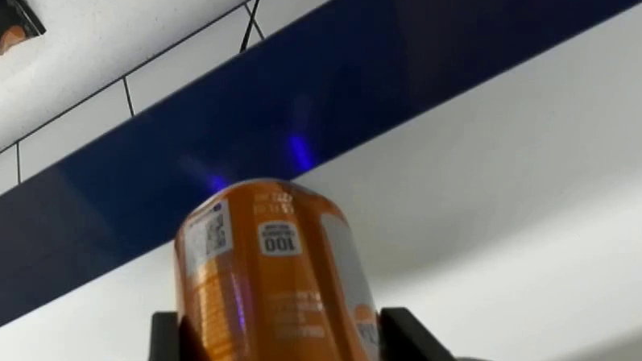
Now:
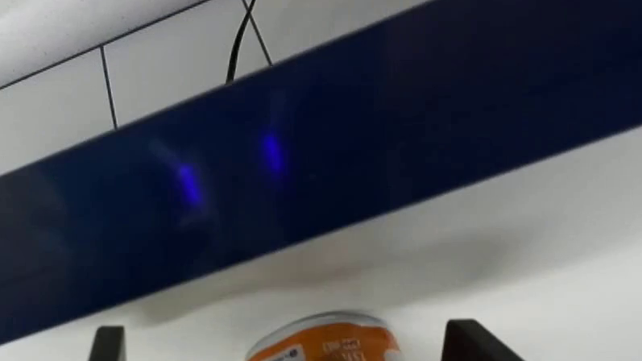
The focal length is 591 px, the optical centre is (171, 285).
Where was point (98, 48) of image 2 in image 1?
[121, 79]
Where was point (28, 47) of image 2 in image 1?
[57, 87]
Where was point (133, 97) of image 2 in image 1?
hidden
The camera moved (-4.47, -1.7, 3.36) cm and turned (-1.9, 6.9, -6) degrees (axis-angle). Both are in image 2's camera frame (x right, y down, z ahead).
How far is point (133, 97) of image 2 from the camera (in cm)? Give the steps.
Same point in image 1: hidden, so can't triangulate
Depth: about 74.2 cm
